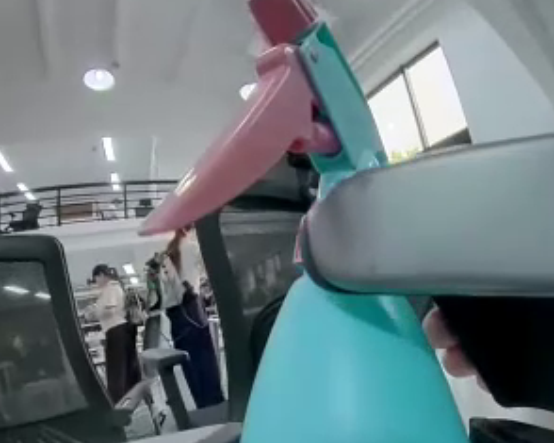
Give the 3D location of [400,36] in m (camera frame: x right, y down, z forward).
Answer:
(1.772, -3.084, 4.078)

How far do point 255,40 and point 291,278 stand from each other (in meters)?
5.308

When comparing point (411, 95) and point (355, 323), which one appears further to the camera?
point (411, 95)

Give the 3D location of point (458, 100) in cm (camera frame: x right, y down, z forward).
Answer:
(248.7, -189.5, 355.2)

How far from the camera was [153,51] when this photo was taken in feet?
15.354

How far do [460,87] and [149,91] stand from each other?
5.163 metres

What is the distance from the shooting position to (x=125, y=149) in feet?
18.628

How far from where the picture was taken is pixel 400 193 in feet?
0.170

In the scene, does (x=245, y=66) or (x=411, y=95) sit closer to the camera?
(x=411, y=95)

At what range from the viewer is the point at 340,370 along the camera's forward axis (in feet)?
0.246

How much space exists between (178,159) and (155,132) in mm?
695

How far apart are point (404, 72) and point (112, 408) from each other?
5.437 meters

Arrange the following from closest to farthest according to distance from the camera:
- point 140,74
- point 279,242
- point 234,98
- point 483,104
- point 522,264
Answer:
point 522,264, point 279,242, point 483,104, point 140,74, point 234,98

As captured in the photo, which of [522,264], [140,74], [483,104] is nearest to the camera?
[522,264]

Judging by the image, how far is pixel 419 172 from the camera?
1.95 inches

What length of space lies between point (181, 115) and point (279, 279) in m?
6.029

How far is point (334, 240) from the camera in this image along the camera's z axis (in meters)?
0.062

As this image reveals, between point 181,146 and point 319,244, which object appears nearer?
point 319,244

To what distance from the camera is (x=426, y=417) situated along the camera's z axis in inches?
2.38

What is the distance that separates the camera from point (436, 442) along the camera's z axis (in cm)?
5.5

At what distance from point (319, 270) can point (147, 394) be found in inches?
35.96

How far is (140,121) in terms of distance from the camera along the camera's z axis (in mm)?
5633

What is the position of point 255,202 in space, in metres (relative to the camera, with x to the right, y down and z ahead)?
(-0.044, -0.038, 0.594)
